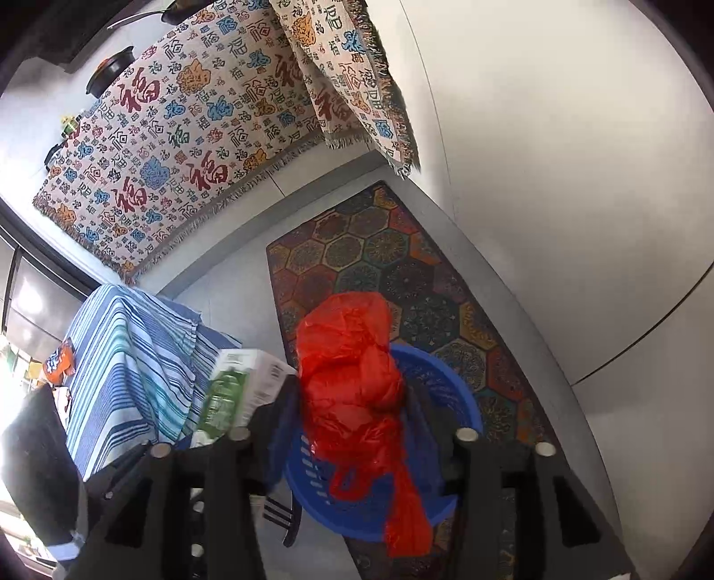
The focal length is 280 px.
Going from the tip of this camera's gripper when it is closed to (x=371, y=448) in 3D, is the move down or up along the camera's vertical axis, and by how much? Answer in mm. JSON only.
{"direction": "down", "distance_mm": 19}

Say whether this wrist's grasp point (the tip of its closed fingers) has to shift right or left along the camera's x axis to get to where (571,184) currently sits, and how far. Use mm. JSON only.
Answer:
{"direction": "right", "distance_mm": 215}

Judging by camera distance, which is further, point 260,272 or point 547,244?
point 260,272

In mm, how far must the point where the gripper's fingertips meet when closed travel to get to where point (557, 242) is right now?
306

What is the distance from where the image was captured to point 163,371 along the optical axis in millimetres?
333

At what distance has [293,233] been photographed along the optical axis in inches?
37.35

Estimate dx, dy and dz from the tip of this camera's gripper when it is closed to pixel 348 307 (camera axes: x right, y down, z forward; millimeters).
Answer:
(-3, -37, 0)

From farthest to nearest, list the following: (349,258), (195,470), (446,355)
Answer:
1. (349,258)
2. (446,355)
3. (195,470)

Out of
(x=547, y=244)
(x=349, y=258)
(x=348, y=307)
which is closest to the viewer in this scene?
(x=348, y=307)

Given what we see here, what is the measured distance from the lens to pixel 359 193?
3.035 ft

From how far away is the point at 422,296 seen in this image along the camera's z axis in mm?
653

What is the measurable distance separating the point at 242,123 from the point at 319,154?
0.900 ft

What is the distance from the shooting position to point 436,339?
0.593 m

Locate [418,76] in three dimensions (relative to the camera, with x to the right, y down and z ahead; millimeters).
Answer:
(104, -366, 309)

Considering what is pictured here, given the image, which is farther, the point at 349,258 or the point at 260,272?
the point at 260,272

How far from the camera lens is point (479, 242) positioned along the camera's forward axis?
0.505m

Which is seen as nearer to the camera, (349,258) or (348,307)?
(348,307)

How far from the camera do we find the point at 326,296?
76.0 cm

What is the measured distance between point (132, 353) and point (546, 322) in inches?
24.30

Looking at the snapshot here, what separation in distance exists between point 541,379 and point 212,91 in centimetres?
106.2

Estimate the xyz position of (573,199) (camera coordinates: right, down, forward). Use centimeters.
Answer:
(22.4, -11.1, 19.5)

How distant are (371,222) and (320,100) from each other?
1.341ft

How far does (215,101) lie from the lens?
52.4cm

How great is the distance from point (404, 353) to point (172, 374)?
0.352 m

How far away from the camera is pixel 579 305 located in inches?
10.46

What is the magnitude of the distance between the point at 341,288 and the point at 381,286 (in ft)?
0.380

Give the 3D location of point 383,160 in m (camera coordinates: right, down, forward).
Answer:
(0.110, -0.532, 0.884)
